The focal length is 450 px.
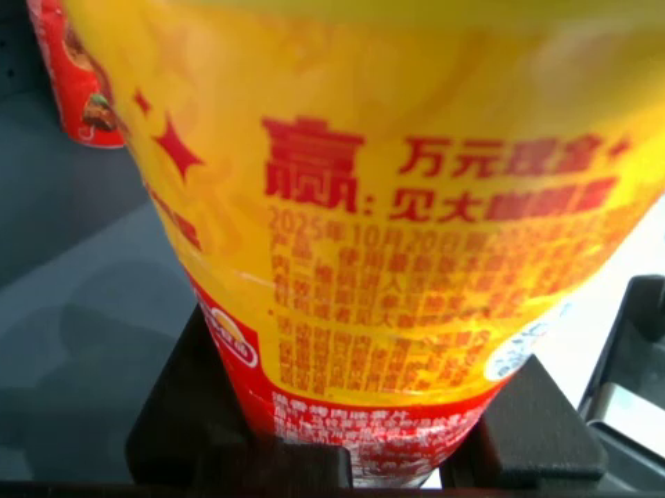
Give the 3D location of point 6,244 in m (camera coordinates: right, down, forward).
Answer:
(-0.194, -0.003, 0.258)

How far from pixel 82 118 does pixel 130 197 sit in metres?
0.067

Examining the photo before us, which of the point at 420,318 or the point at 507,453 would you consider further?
the point at 507,453

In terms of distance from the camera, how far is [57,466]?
0.655ft

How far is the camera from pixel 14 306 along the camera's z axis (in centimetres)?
23.7

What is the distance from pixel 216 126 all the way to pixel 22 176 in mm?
325

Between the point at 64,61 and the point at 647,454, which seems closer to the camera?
the point at 64,61

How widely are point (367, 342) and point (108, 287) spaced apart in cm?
25.6

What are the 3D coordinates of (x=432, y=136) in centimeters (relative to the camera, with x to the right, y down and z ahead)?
(0.7, -0.8, 3.4)

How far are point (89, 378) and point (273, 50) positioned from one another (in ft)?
0.807

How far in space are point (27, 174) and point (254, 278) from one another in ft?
1.047

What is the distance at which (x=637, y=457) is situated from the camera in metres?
0.412

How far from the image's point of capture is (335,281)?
0.045 metres

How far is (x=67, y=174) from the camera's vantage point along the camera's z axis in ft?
1.005

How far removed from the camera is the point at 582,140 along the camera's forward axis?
3.5cm

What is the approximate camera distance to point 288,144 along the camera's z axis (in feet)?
0.118

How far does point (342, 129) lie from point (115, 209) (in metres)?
0.308

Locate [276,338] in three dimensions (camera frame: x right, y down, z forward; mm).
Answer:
(-7, 11, 54)

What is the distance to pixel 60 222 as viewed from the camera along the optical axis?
0.281m

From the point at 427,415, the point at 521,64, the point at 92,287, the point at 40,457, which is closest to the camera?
the point at 521,64

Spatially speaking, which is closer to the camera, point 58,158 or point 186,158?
point 186,158

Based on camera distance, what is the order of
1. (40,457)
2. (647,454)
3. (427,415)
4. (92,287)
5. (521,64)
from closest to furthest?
(521,64) → (427,415) → (40,457) → (92,287) → (647,454)

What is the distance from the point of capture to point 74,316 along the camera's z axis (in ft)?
0.807
